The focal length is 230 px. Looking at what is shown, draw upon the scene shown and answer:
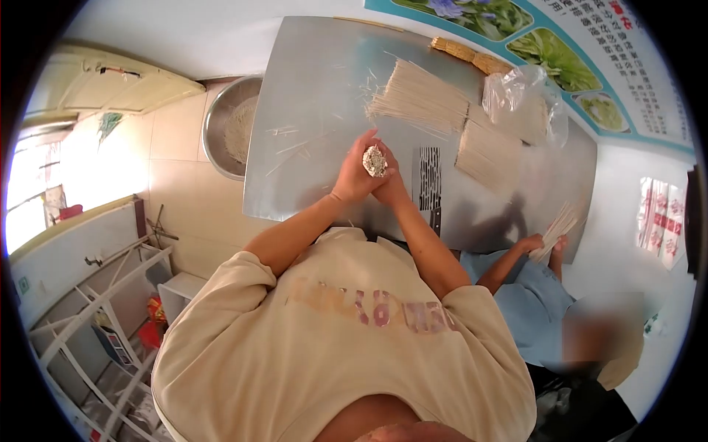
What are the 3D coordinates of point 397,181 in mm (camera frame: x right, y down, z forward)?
(95, -93, 500)

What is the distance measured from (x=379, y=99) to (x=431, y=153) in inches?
8.84

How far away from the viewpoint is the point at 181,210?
135.0 cm

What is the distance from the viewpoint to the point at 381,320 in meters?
0.272

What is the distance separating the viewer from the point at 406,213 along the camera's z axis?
472mm

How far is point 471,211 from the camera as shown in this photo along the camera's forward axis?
1254 millimetres

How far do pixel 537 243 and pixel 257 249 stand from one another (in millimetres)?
824

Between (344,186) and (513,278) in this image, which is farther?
(513,278)

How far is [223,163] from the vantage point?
51.67 inches

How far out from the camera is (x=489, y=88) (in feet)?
1.764

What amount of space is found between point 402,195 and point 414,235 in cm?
9.4

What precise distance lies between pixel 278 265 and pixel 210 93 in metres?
1.552

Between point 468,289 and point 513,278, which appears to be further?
point 513,278

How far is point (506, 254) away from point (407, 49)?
2.349 feet

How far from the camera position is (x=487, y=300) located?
13.74 inches

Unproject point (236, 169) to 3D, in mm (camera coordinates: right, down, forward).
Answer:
(-797, -356, 1340)

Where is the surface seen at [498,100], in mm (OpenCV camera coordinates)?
(423, -363, 500)

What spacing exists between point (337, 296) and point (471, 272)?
0.643 m

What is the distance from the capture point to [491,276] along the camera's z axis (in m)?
0.573

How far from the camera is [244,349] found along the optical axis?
7.12 inches
